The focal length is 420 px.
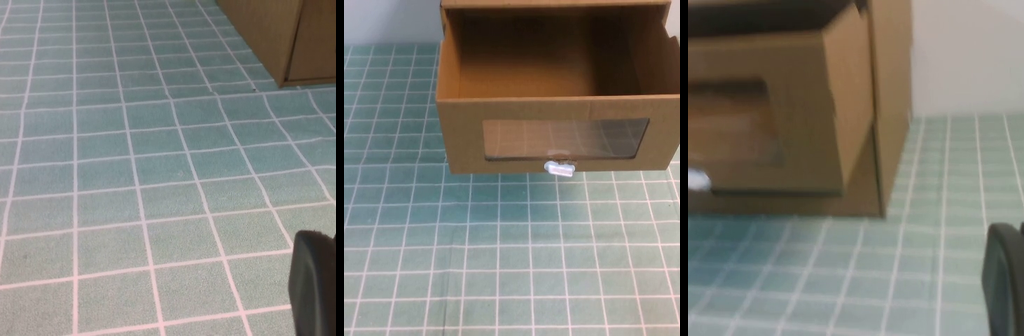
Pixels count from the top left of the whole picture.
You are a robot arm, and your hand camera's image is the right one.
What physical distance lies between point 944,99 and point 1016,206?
32.8cm

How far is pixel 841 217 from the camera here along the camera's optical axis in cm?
54.9

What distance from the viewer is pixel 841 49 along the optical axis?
0.323 m

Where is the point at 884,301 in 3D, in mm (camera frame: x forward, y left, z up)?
(413, -28, -131)

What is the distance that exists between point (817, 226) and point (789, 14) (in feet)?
0.832

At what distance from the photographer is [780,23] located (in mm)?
451

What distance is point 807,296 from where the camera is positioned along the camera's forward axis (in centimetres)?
43.1

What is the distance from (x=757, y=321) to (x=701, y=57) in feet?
0.827

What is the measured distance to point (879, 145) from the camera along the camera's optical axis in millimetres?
486

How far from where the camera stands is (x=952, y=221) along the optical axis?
51.7cm

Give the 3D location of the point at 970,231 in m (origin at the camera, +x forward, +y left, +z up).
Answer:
(0.496, -0.134, -0.074)

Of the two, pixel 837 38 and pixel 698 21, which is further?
pixel 698 21

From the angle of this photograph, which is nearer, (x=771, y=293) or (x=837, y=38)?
(x=837, y=38)

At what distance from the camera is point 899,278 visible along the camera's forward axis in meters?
0.440

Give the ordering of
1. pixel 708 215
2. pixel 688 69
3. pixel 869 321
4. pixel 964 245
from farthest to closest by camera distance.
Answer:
pixel 708 215, pixel 964 245, pixel 869 321, pixel 688 69

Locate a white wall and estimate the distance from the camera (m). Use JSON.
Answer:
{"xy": [985, 49], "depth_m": 0.741}

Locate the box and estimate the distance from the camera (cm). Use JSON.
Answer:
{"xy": [851, 105], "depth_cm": 36.3}

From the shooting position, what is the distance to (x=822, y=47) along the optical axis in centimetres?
27.9

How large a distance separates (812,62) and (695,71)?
8.7cm
